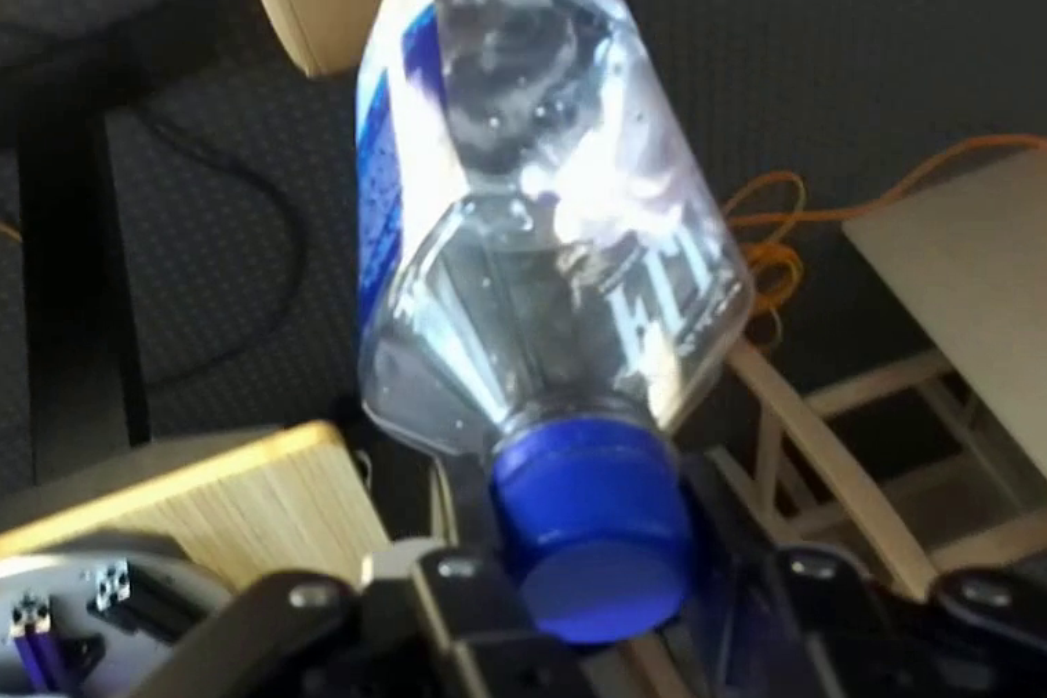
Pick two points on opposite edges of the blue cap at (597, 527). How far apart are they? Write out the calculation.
Real span ~ 3.5 cm
Edge pixels: (572, 418), (623, 638)
Span in pixels = sqrt((623 - 572)**2 + (638 - 418)**2) = 226 px
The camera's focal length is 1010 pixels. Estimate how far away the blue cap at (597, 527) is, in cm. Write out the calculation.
Depth = focal length * real span / span in pixels = 1010 * 3.5 / 226 = 15.6 cm
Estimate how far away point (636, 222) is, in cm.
17.2
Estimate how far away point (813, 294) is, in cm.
188.9
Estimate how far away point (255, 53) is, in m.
1.229
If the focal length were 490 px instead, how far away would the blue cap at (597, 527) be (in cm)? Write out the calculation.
Depth = focal length * real span / span in pixels = 490 * 3.5 / 226 = 7.6 cm
